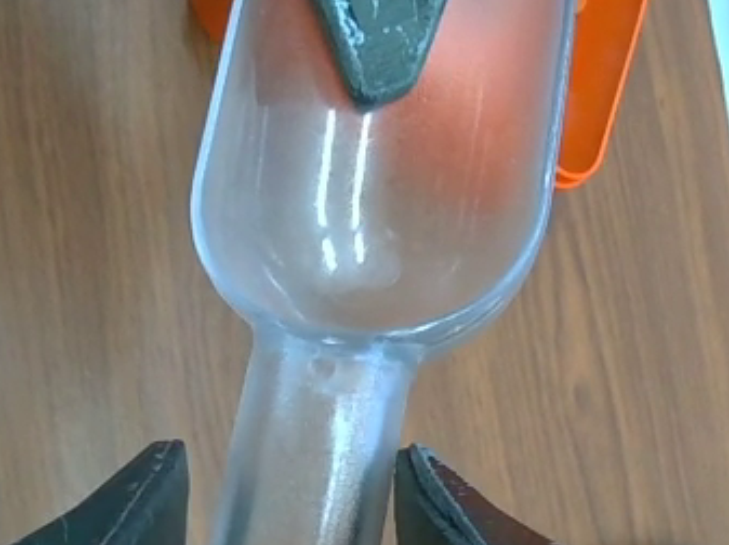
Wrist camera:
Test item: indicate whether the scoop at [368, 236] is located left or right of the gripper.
Right.
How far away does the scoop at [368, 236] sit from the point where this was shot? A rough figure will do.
13 cm.
